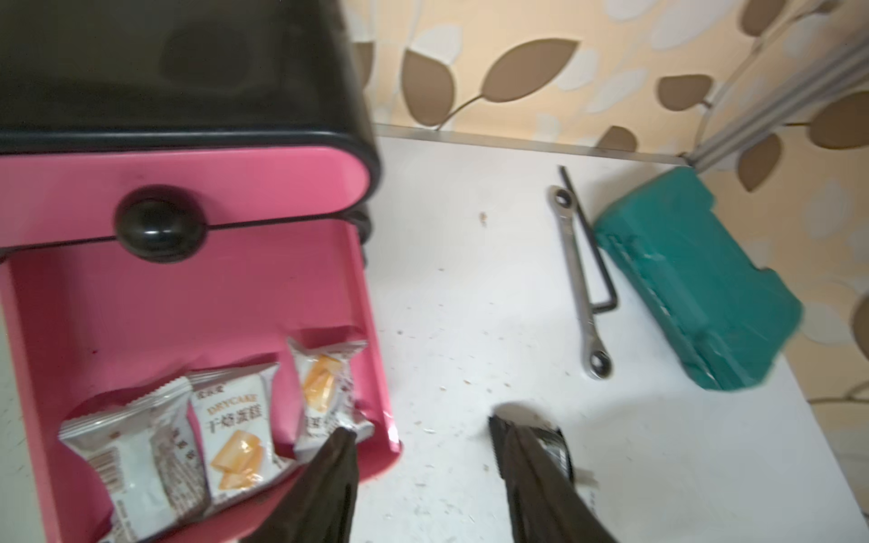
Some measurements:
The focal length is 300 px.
Question: Quick sanity check: is the white cookie packet seen at [231, 400] closer than 3 in to the end effector tips? Reply YES or NO.
Answer: NO

